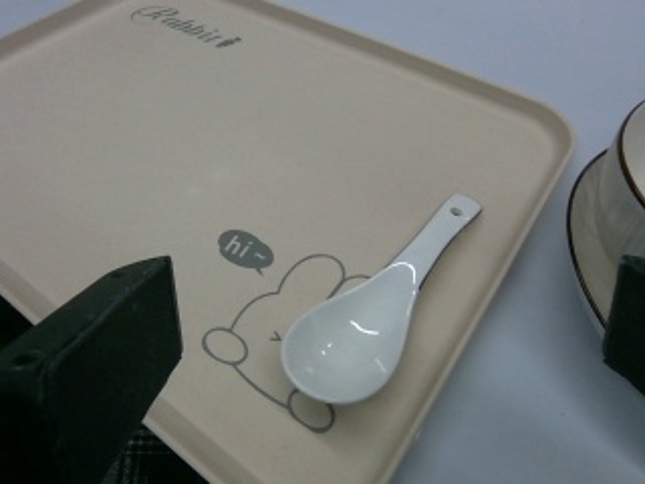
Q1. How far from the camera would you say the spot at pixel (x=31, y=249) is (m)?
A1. approximately 0.230 metres

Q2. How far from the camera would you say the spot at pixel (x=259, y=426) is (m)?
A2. approximately 0.172 metres

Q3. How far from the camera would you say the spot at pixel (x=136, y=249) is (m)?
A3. approximately 0.225 metres

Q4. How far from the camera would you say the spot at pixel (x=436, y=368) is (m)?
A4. approximately 0.178 metres

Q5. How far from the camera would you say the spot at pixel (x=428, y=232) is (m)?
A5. approximately 0.211 metres

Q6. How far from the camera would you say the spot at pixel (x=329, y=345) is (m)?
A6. approximately 0.177 metres

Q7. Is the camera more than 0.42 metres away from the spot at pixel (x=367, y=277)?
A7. nope

